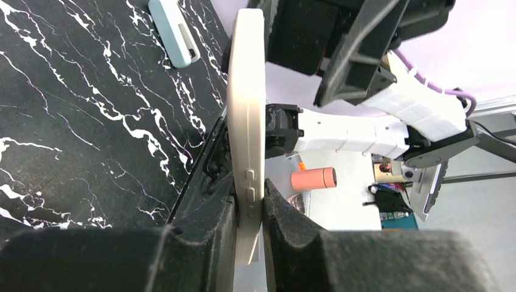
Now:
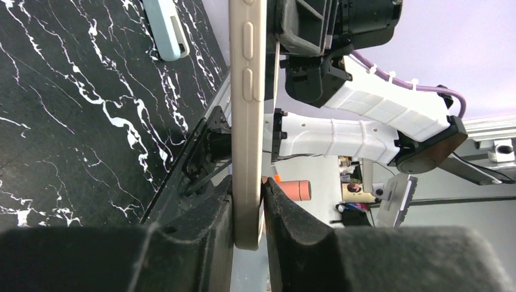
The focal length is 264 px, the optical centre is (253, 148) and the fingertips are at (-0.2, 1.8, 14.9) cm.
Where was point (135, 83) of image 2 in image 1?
[151, 94]
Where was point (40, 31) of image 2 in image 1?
[61, 62]
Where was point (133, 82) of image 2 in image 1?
[149, 93]
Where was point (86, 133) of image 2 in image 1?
[110, 148]
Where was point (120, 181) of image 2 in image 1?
[144, 188]
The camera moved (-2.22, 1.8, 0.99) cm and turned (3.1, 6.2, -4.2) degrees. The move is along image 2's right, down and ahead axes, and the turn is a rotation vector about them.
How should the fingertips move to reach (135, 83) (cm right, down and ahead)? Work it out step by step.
In image 1: (151, 94)
Lens distortion: small
Without the rotation = (151, 94) rotated by (-3.1, -6.2, 4.2) degrees = (122, 98)
Disparity in y = 98 - 83 = 15 px
Pixels from centre = 98 - 148 = -50 px
Depth = (focal length · move down - pixels from centre · move ahead) / disparity = (264 · 1.8 - (-50) · 0.99) / 15 = (475.2 - (-49.5)) / 15 = 524.7 / 15 = 35.0 cm
Right of the camera = (x - centre x) · depth / focal length = (135 - 253) · 35.0 / 264 = -15.6 cm
Down from the camera = (y - centre y) · depth / focal length = (83 - 148) · 35.0 / 264 = -8.6 cm
Offset = (right, down, depth) - fingertips = (-15.6, -8.6, 35.0) - (-0.2, 1.8, 14.9) = (-15.4, -10.4, 20.1) cm
Between the fingers? no
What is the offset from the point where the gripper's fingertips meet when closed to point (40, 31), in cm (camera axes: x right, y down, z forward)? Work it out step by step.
In image 1: (61, 62)
Lens distortion: small
Without the rotation = (61, 62) rotated by (-3.1, -6.2, 4.2) degrees = (25, 55)
Disparity in y = 55 - 31 = 24 px
Pixels from centre = 55 - 148 = -93 px
Depth = (focal length · move down - pixels from centre · move ahead) / disparity = (264 · 1.8 - (-93) · 0.99) / 24 = (475.2 - (-92.07)) / 24 = 567.27 / 24 = 23.6 cm
Right of the camera ≈ -19.3 cm
Down from the camera ≈ -10.6 cm
Offset = (right, down, depth) - fingertips = (-19.3, -10.6, 23.6) - (-0.2, 1.8, 14.9) = (-19.1, -12.4, 8.7) cm
Between the fingers? no
